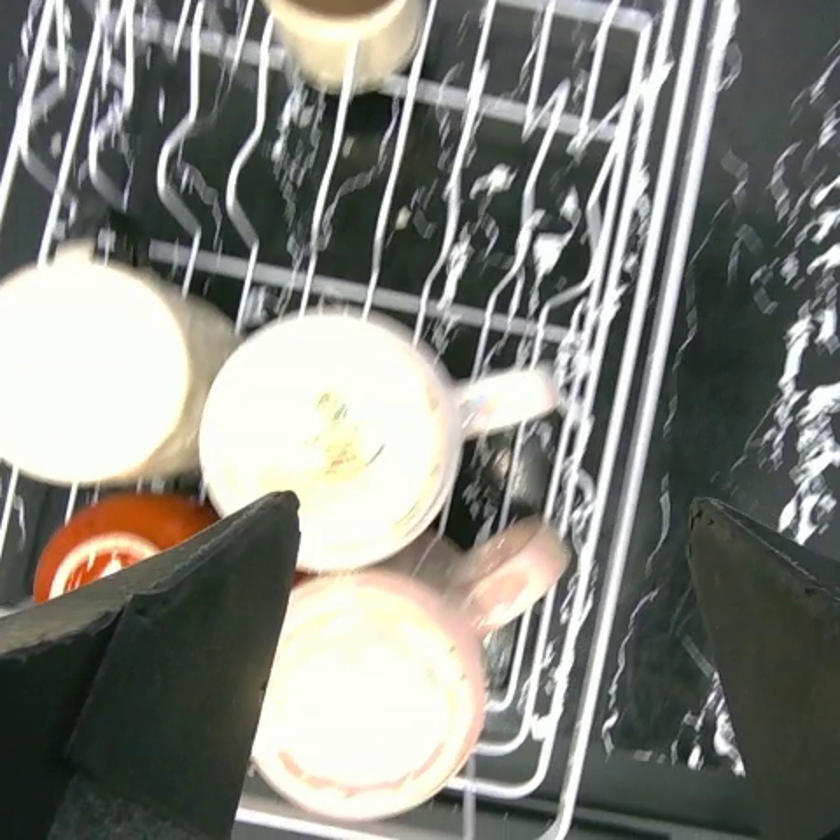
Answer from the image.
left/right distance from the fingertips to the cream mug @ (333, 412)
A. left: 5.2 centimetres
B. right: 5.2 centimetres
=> A.
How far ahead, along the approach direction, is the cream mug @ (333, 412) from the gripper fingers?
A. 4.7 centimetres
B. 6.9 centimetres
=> B.
